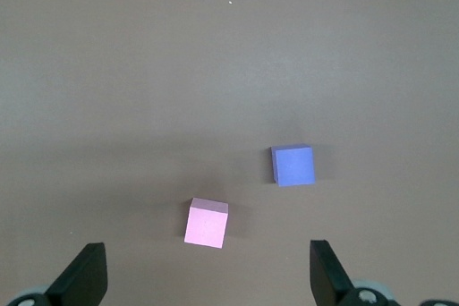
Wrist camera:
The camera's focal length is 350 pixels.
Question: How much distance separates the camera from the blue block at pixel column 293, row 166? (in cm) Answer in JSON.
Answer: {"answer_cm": 55.9}

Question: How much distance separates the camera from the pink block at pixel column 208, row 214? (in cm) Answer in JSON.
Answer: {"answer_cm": 56.7}

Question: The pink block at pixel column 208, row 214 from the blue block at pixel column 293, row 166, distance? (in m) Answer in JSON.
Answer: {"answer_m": 0.160}

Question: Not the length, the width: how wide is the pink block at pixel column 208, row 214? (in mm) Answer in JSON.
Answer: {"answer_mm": 63}

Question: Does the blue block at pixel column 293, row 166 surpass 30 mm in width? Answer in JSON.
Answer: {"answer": true}

